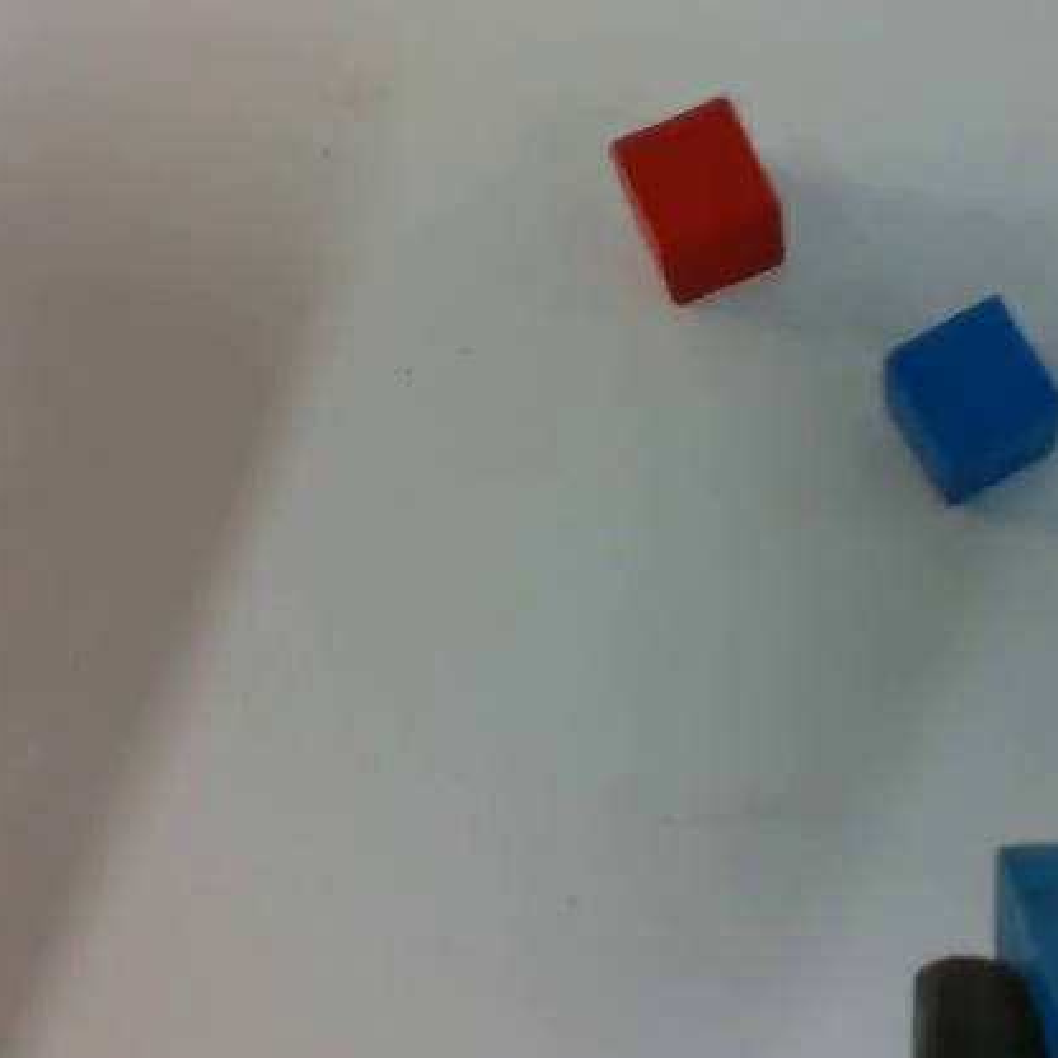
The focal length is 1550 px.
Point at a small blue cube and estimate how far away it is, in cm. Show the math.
Position in the image: (977, 408)
Opposite edges: (933, 326), (1014, 471)
Size in the image = √((1014 − 933)² + (471 − 326)²) = 166 px
Actual size ≈ 3.7 cm
Distance = focal length × actual size ÷ size in the image = 1550 × 3.7 ÷ 166 = 34.5 cm
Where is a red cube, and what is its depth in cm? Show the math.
Position in the image: (705, 204)
Opposite edges: (670, 120), (736, 280)
Size in the image = √((736 − 670)² + (280 − 120)²) = 173 px
Actual size ≈ 3.8 cm
Distance = focal length × actual size ÷ size in the image = 1550 × 3.8 ÷ 173 = 34.0 cm
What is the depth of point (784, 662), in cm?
34.9
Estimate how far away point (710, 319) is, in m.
0.370
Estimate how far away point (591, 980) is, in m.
0.333
